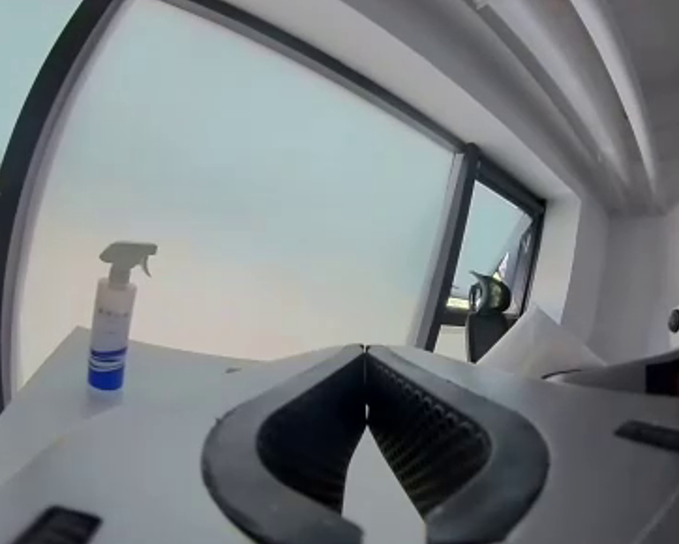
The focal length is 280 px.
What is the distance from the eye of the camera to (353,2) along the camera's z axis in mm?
562

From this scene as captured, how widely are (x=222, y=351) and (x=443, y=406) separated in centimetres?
104.0

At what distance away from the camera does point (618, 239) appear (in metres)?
1.798

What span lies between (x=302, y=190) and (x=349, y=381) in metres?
0.954

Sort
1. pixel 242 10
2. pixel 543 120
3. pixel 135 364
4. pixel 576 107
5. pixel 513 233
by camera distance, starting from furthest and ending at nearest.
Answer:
pixel 513 233
pixel 543 120
pixel 576 107
pixel 242 10
pixel 135 364

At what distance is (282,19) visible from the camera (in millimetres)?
681

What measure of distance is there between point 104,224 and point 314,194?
0.703m

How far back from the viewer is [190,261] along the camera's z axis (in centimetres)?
87.5

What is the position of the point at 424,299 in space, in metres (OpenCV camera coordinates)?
(0.400, 0.137, 1.319)

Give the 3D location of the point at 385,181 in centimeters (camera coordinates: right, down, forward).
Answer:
(19.2, -38.0, 113.1)

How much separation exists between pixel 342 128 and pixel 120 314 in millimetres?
944

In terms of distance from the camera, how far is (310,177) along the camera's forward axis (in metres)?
0.988

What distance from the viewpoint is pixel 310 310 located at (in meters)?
1.103

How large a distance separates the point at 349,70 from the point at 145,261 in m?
0.934

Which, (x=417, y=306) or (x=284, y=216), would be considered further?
(x=417, y=306)

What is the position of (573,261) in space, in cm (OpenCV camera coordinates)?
(143.7, 0.1, 143.7)

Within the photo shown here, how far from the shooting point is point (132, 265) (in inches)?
14.70

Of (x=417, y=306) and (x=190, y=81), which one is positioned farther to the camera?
(x=417, y=306)

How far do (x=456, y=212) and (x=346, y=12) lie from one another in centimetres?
96.6

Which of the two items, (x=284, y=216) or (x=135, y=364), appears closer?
(x=135, y=364)

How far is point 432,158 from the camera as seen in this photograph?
4.001ft

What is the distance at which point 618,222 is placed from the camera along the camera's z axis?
1.792m

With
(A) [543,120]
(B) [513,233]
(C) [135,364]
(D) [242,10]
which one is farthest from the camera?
(B) [513,233]
